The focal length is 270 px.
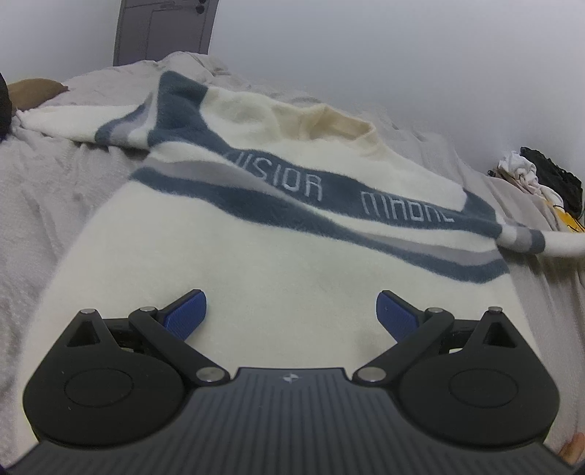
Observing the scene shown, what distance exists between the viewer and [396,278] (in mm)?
242

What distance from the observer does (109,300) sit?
14.3cm

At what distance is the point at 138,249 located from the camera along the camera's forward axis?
0.177 m

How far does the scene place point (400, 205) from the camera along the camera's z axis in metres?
0.357

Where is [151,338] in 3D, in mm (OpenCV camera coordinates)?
(-44, 35, 74)

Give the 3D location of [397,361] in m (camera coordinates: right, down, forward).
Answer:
(0.029, 0.036, 0.064)

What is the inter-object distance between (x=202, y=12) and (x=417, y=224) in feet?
5.108

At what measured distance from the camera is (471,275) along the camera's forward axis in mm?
280

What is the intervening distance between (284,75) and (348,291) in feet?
4.051

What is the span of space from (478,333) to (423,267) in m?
0.212

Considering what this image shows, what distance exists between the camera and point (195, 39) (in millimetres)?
1204

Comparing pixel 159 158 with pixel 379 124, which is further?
pixel 379 124

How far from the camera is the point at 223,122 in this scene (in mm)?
405

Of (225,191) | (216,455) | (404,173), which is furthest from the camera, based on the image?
(404,173)

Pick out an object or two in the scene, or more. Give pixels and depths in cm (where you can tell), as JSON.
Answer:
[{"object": "brown pillow", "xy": [33, 91]}, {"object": "grey bedspread", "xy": [44, 204]}, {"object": "grey door", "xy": [164, 29], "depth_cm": 121.9}, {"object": "cream sweater", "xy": [255, 255], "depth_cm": 21.4}]

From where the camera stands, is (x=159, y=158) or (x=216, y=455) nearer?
(x=216, y=455)

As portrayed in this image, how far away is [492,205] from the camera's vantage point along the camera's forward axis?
0.493 metres

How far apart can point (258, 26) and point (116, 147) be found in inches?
45.37
